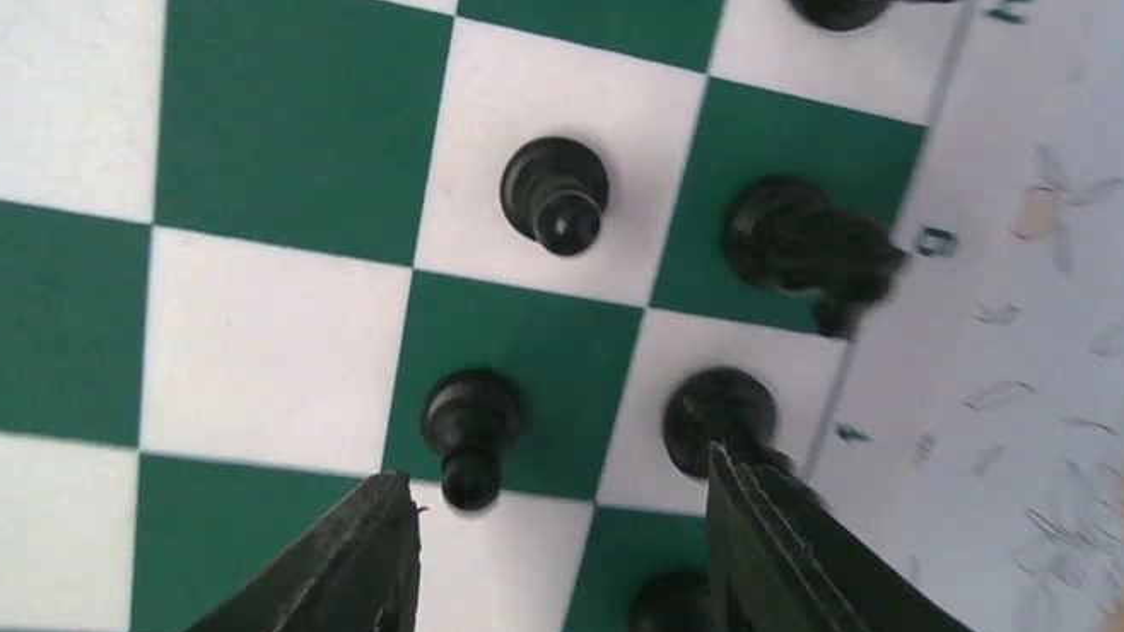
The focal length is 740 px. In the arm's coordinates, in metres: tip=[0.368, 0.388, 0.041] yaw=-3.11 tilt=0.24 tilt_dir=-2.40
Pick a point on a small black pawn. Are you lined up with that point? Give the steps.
Small black pawn: pixel (472, 422)
Going straight down, the gripper lands at: (549, 412)
Gap right in the image ~ -0.013 m
Gap up in the image ~ 0.004 m
Image right, in the arm's axes = (cos(yaw), sin(yaw)) = (cos(-3.11), sin(-3.11)) = (-1.000, -0.032)
Image up, in the arm's axes = (-sin(yaw), cos(yaw)) = (0.032, -1.000)
Move = gap right * image right + gap up * image up = -0.013 * (-1.000, -0.032) + 0.004 * (0.032, -1.000) = (0.013, -0.004) m
New position = tip + move = (0.368, 0.388) + (0.013, -0.004) = (0.381, 0.384) m
Distance to move = sqrt(0.013**2 + (-0.004)**2) = 0.014 m
Lined up (within 0.02 m)? 0.014 < 0.02, so yes
